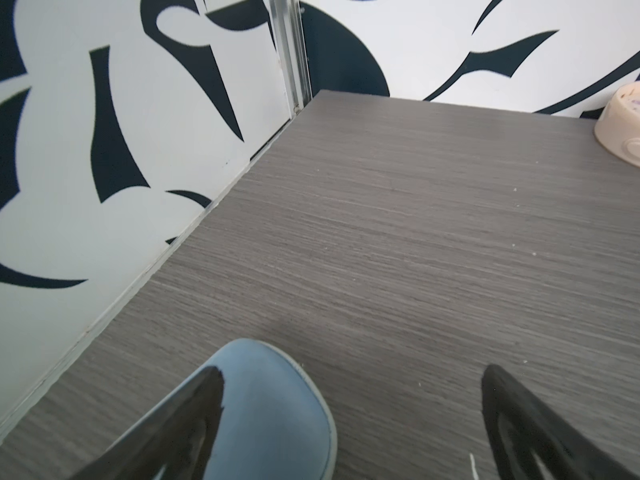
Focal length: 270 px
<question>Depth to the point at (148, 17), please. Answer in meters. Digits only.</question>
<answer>0.256</answer>
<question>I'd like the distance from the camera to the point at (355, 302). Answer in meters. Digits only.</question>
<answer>0.195</answer>
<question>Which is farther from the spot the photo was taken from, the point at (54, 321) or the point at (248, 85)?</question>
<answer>point at (248, 85)</answer>
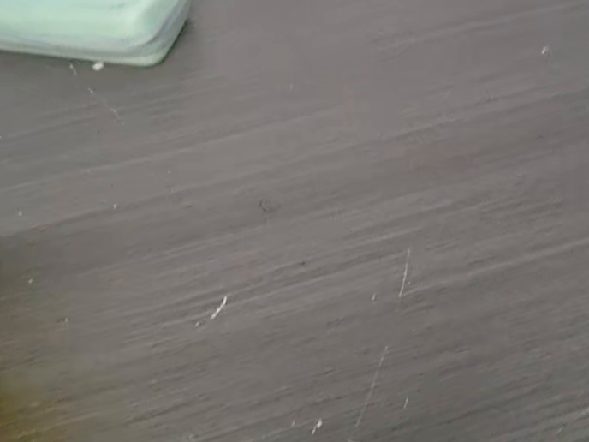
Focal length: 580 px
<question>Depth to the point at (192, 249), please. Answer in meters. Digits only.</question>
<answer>0.301</answer>
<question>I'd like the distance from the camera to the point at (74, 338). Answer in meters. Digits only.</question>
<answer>0.282</answer>
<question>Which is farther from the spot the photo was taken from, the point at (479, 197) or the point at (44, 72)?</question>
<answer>point at (44, 72)</answer>
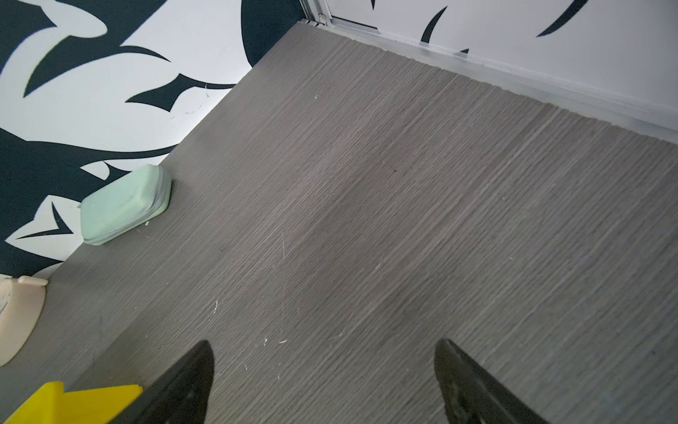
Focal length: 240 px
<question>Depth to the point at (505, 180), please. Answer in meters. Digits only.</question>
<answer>0.180</answer>
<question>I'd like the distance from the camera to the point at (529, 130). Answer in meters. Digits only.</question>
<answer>0.188</answer>
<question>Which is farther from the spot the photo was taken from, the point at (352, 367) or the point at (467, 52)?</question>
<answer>point at (467, 52)</answer>
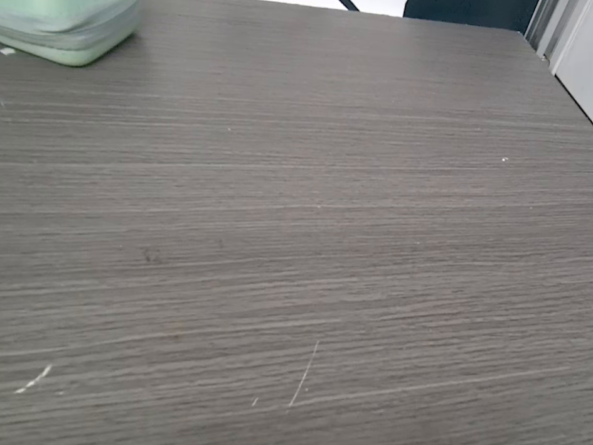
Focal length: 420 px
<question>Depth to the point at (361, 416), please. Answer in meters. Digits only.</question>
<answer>0.146</answer>
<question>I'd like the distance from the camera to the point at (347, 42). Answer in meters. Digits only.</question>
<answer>0.355</answer>
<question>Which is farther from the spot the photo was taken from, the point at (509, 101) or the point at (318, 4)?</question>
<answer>point at (318, 4)</answer>
